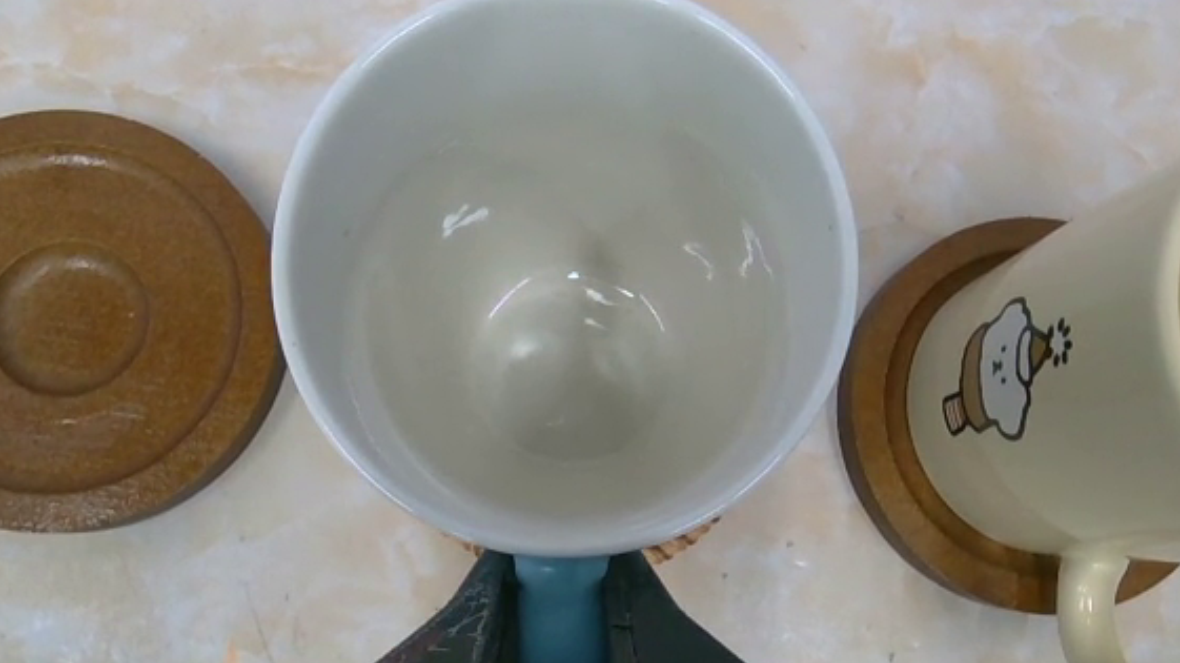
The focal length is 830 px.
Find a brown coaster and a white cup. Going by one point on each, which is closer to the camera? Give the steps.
Brown coaster: at (104, 365), depth ≈ 21.0 cm
White cup: at (1086, 407), depth ≈ 15.0 cm
Depths: 15.0 < 21.0
Closer: white cup
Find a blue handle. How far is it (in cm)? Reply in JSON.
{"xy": [562, 630], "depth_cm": 11.7}
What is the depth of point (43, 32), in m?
0.227
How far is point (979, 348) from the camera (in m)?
0.185
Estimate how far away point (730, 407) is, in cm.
14.3
